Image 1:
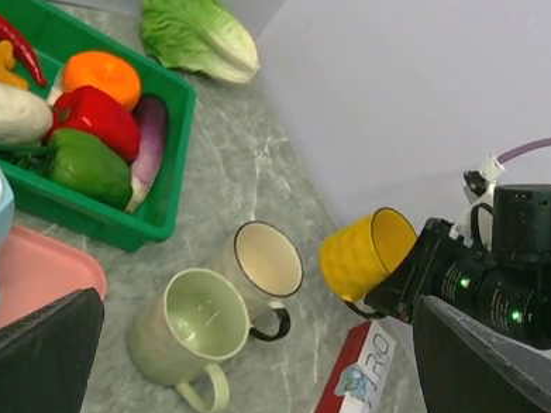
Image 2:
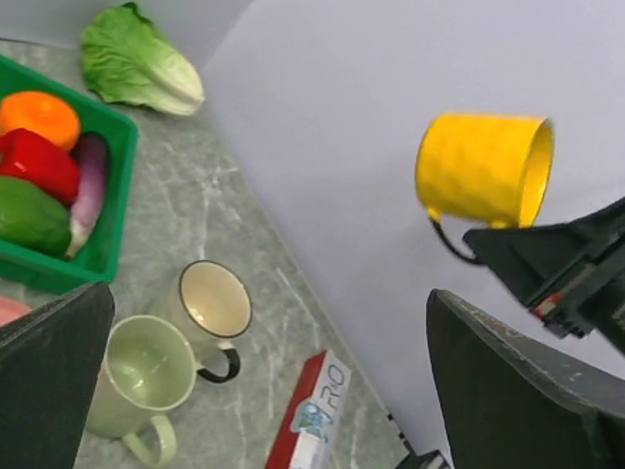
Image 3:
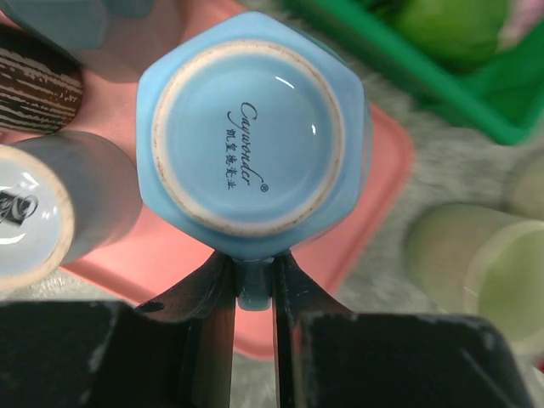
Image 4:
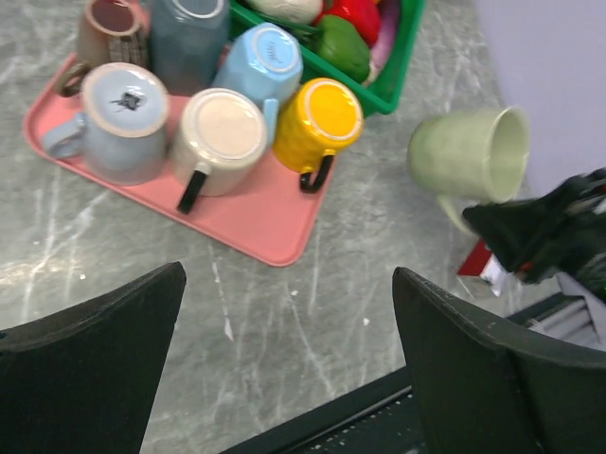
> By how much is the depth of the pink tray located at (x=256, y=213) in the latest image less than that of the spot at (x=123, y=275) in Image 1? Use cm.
12.3 centimetres
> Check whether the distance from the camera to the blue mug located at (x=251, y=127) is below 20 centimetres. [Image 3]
yes
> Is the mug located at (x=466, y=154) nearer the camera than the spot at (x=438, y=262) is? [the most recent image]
yes
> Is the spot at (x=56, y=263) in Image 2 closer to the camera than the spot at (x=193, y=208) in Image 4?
no
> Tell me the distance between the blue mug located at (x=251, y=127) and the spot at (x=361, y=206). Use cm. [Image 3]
21.3 centimetres
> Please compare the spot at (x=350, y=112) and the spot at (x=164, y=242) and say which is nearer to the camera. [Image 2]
the spot at (x=164, y=242)
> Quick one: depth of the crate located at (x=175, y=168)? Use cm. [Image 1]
60.1 centimetres
